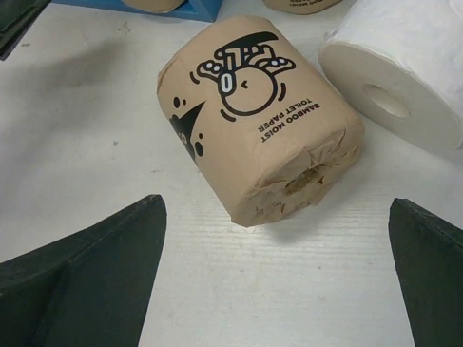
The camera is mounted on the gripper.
(1) To push the white roll near x=422, y=52 toward the gripper, which side of it should your hand go on, left or right, as seen from the camera?
Solution: right
(2) Starting a slow upward pan at the bottom of the picture, which would a viewer see before the other: the printed tan roll near x=265, y=125 or the white roll near x=422, y=52?
Solution: the printed tan roll
(3) Horizontally in the camera view, the space between the white roll near x=422, y=52 and the printed tan roll near x=265, y=125 lies on which side of the printed tan roll near x=265, y=125, left or right?
Solution: right
